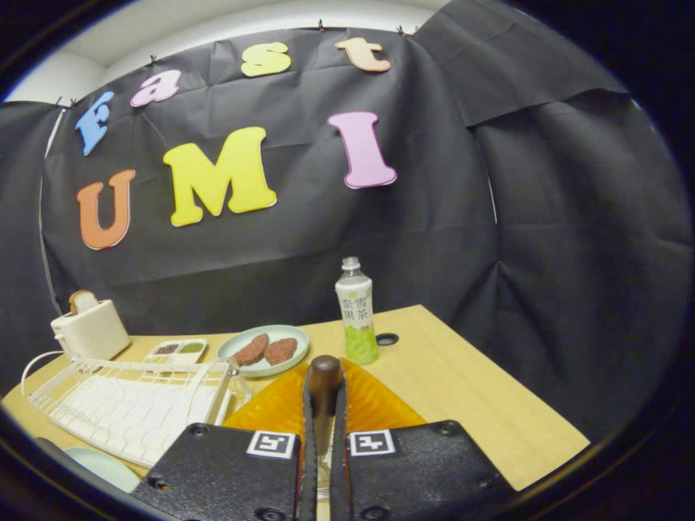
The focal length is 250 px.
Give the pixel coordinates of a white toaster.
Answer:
(91, 330)

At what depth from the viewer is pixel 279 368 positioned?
1.338ft

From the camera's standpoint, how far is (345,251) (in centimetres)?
75.8

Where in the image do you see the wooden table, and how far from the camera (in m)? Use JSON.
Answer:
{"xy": [481, 414], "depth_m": 0.226}

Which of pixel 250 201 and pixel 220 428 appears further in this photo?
pixel 250 201

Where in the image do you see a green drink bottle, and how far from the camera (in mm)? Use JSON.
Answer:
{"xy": [356, 312], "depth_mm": 391}

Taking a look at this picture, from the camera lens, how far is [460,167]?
730mm

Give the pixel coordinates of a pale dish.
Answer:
(102, 465)

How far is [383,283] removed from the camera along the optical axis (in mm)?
786

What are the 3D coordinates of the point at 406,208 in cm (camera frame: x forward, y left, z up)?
(76.1, -18.8, 18.4)

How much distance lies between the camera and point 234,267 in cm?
71.2

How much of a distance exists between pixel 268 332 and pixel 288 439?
562mm

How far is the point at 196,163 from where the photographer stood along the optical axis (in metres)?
0.641

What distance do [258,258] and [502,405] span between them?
0.722 m

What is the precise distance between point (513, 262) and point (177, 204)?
3.627ft

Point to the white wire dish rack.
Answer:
(130,406)

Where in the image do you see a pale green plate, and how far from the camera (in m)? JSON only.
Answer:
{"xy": [264, 367], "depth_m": 0.426}

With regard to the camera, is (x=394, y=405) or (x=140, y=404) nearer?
(x=394, y=405)

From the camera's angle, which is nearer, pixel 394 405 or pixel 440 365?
pixel 394 405

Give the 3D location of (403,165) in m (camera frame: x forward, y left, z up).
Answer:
(0.739, -0.185, 0.348)

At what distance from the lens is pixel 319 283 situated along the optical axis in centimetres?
75.7

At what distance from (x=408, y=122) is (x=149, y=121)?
3.078ft

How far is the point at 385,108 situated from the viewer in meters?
0.690
